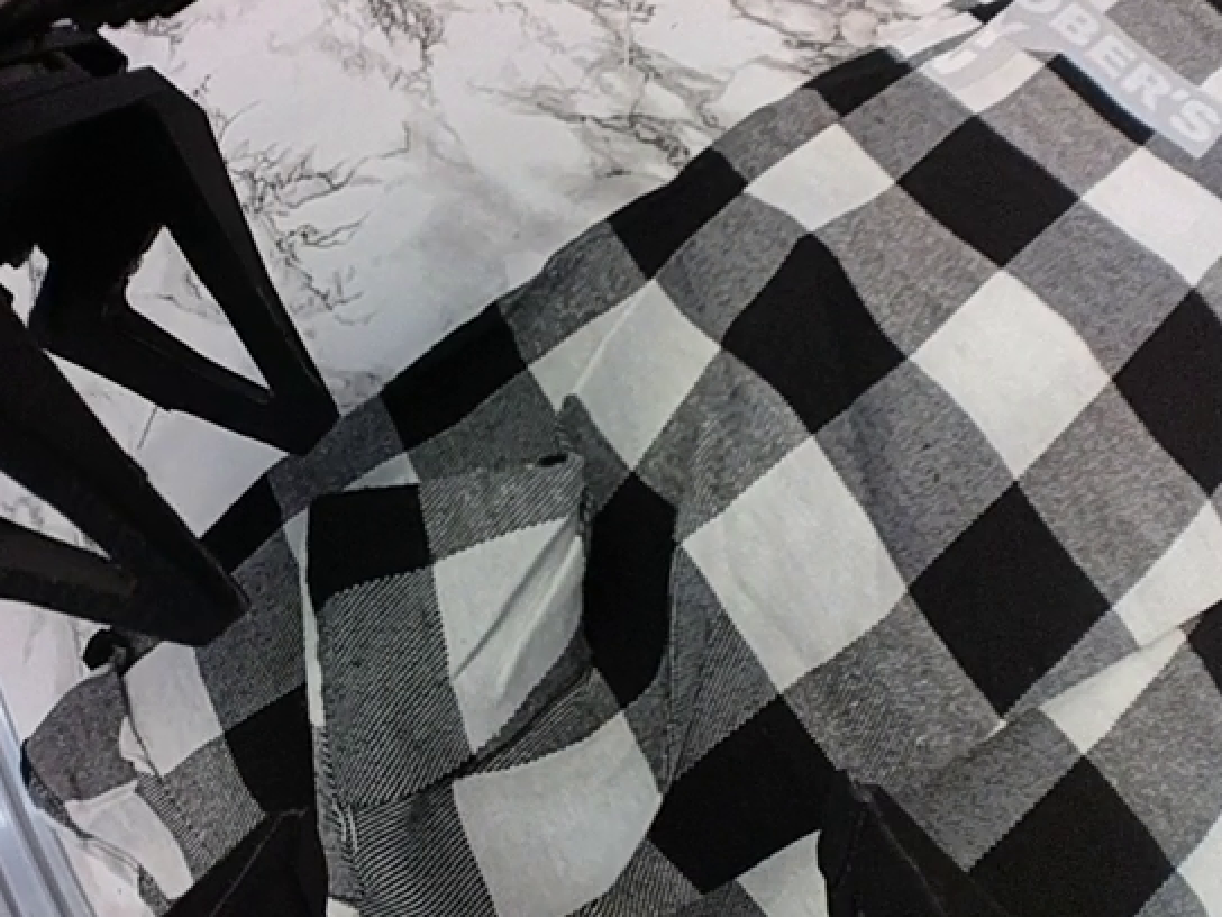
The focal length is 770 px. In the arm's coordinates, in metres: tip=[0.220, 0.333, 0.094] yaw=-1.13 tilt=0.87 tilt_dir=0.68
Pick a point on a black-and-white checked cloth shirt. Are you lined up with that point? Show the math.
Black-and-white checked cloth shirt: pixel (863, 461)
Going straight down, the gripper lands at: (623, 822)
Offset right in the image ≈ 0.054 m
Offset up in the image ≈ 0.070 m
Image right, in the arm's axes = (cos(yaw), sin(yaw)) = (cos(-1.13), sin(-1.13)) = (0.427, -0.904)
Image up, in the arm's axes = (-sin(yaw), cos(yaw)) = (0.904, 0.427)
Move = offset right × image right + offset up × image up = 0.054 × (0.427, -0.904) + 0.070 × (0.904, 0.427) = (0.086, -0.019) m
New position = tip + move = (0.220, 0.333) + (0.086, -0.019) = (0.306, 0.314) m
Length of the move = √(0.086² + (-0.019)²) = 0.088 m
Lined up (within 0.02 m)? 0.088 ≥ 0.02, so no
